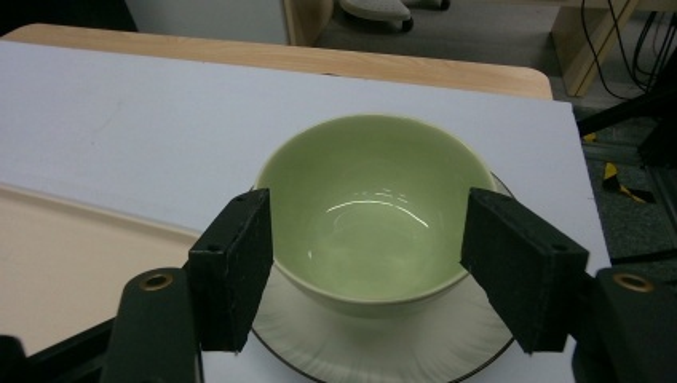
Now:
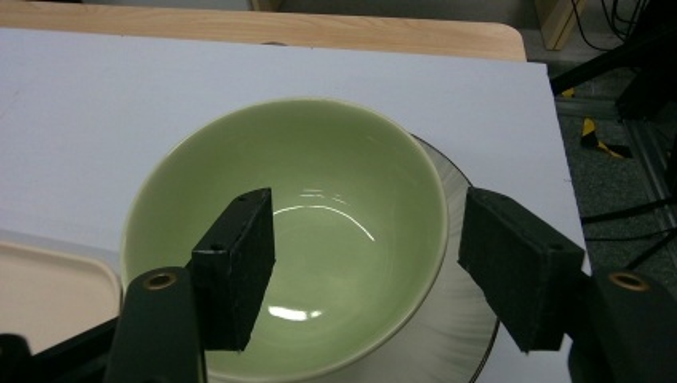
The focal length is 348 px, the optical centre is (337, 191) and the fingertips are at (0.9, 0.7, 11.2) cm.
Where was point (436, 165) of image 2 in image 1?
[489, 172]
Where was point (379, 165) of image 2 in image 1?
[440, 168]
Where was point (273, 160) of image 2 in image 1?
[353, 163]
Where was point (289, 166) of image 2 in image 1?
[365, 169]
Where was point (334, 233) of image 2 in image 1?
[398, 226]
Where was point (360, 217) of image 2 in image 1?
[418, 213]
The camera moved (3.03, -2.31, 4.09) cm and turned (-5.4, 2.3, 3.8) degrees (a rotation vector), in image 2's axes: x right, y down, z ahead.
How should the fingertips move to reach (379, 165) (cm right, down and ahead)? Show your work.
Match in image 1: (440, 168)
Lens distortion: small
Without the rotation = (440, 168) rotated by (5.4, -2.3, -3.8) degrees = (423, 129)
Parallax in x = 423 − 379 = 44 px
Pixels from centre = 423 − 337 = 86 px
Depth = (focal length × move right − pixels from centre × move ahead) ÷ parallax = (348 × 3.03 − 86 × 4.09) ÷ 44 = (1054.44 − 351.74) ÷ 44 = 702.7 ÷ 44 = 16.0 cm
Right of the camera = (x − centre x) × depth ÷ focal length = (379 − 337) × 16.0 ÷ 348 = 1.9 cm
Down from the camera = (y − centre y) × depth ÷ focal length = (165 − 191) × 16.0 ÷ 348 = -1.2 cm
Offset = (right, down, depth) − fingertips = (1.9, -1.2, 16.0) − (0.9, 0.7, 11.2) = (1.0, -1.9, 4.8) cm
Between the fingers? no
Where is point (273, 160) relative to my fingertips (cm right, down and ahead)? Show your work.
Match in image 1: (353, 163)
Lens distortion: small
Without the rotation = (353, 163) rotated by (5.4, -2.3, -3.8) degrees = (336, 129)
Parallax in x = 336 − 273 = 63 px
Pixels from centre = 336 − 337 = -1 px
Depth = (focal length × move right − pixels from centre × move ahead) ÷ parallax = (348 × 3.03 − (-1) × 4.09) ÷ 63 = (1054.44 − (-4.09)) ÷ 63 = 1058.53 ÷ 63 = 16.8 cm
Right of the camera = (x − centre x) × depth ÷ focal length = (273 − 337) × 16.8 ÷ 348 = -3.1 cm
Down from the camera = (y − centre y) × depth ÷ focal length = (160 − 191) × 16.8 ÷ 348 = -1.5 cm
Offset = (right, down, depth) − fingertips = (-3.1, -1.5, 16.8) − (0.9, 0.7, 11.2) = (-4.0, -2.2, 5.6) cm
Between the fingers? no
